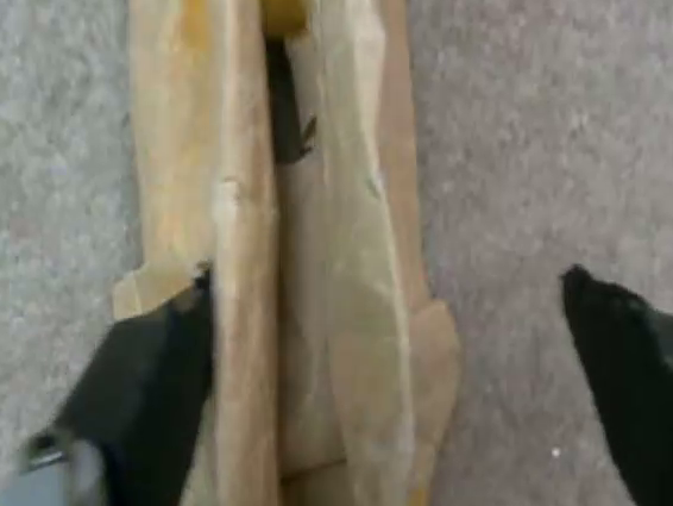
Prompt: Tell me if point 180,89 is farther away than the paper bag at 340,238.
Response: Yes.

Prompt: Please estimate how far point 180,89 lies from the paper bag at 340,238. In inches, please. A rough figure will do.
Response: Around 2 in.

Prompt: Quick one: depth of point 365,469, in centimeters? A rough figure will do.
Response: Around 10 cm.

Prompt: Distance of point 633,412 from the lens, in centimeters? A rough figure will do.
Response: Around 10 cm.

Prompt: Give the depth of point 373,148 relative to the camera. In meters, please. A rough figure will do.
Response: Around 0.10 m.

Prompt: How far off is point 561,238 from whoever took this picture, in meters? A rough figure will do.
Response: Around 0.16 m.

